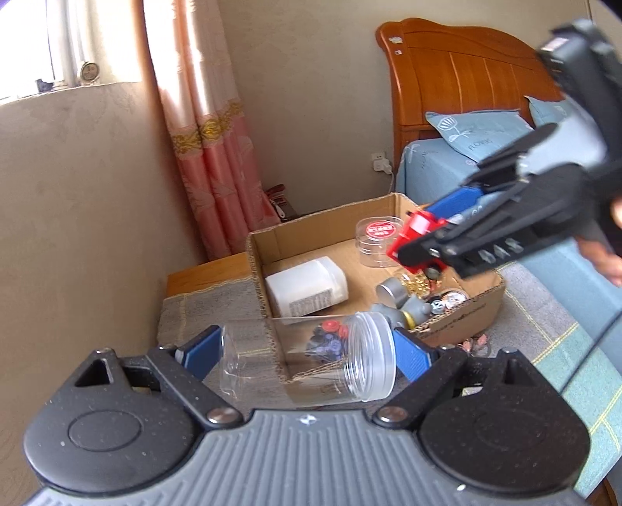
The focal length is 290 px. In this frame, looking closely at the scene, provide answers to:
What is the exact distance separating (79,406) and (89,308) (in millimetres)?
261

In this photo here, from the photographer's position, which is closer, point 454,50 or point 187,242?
point 187,242

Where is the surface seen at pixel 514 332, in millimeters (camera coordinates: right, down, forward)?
(265, 90, 292)

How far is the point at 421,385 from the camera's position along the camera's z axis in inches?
2.82

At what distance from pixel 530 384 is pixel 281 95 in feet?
4.471

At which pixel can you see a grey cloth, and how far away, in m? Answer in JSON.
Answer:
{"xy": [194, 308], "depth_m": 0.400}

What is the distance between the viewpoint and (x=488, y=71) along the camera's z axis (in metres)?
1.095

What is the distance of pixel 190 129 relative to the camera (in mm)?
569

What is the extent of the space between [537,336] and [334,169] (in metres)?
1.299

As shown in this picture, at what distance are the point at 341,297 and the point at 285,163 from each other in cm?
115.4

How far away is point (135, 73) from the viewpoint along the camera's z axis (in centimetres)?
46.7

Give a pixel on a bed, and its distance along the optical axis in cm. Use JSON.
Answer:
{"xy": [486, 140], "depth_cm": 99.8}

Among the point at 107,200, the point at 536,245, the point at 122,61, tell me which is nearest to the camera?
the point at 536,245

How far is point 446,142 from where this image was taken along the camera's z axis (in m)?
1.184

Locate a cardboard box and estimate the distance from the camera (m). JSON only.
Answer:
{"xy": [268, 241], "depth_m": 0.425}

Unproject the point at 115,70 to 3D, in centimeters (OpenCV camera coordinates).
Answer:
(-43.8, -43.6, 44.5)

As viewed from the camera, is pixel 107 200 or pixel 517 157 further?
pixel 107 200

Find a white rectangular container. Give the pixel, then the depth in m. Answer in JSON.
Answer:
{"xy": [307, 288], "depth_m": 0.326}

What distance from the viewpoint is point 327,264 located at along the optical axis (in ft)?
1.155

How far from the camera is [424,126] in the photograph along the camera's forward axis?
1.188 m

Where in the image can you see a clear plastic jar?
(307, 360)

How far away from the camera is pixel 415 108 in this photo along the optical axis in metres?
1.141

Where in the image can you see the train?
[416, 234]
